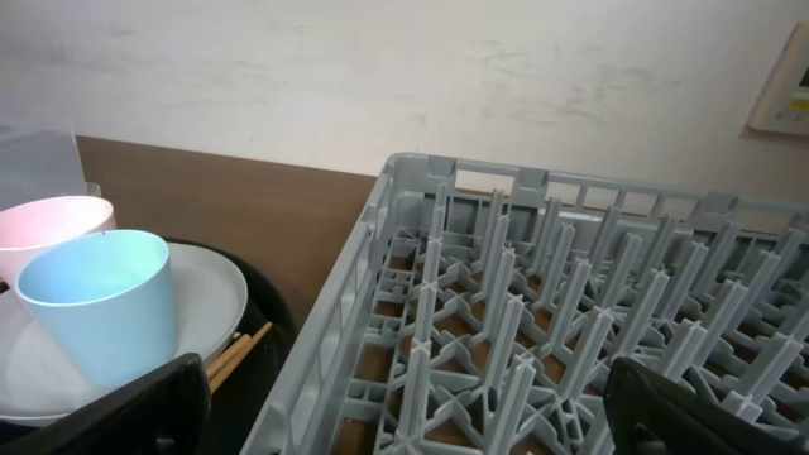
Lining the jaws up with the pale plate near (46, 389) requires a translation of 0.235m left and 0.139m down.
